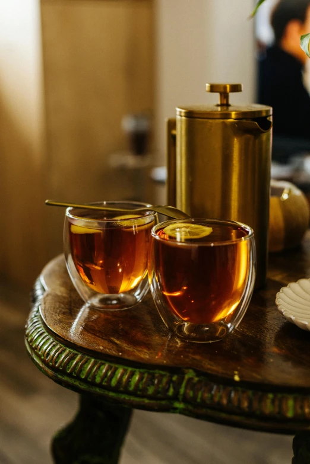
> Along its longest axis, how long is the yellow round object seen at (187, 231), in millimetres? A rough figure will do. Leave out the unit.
43
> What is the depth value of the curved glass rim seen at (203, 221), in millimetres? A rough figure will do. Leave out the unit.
784
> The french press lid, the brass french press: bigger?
brass french press
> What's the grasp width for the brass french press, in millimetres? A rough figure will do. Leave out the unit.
104
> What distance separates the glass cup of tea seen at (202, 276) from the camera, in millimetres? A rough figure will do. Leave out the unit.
734
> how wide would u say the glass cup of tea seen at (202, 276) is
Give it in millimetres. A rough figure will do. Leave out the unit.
92
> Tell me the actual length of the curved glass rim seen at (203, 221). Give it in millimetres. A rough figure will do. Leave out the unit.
91
